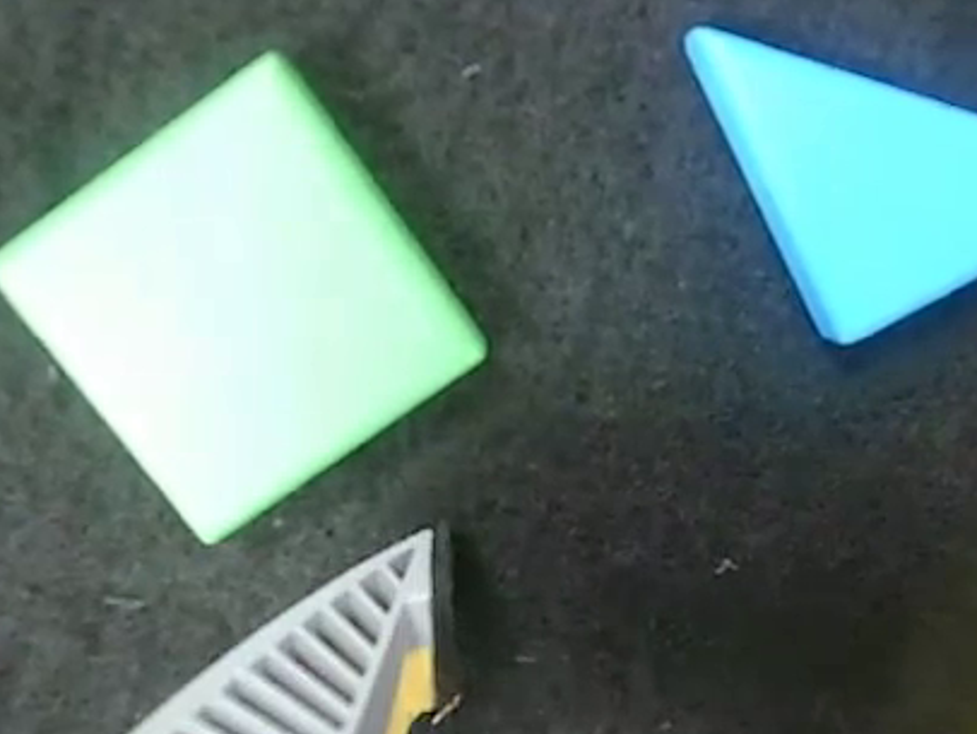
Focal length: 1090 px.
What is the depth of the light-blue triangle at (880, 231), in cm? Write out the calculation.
Physical size ~ 2.4 cm
Edge pixels: (844, 344), (924, 97)
Size in pixels = sqrt((924 - 844)**2 + (344 - 97)**2) = 260 px
Depth = focal length * physical size / size in pixels = 1090 * 2.4 / 260 = 10.1 cm
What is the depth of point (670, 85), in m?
0.112
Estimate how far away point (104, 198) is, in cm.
10.3
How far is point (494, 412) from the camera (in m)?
0.119
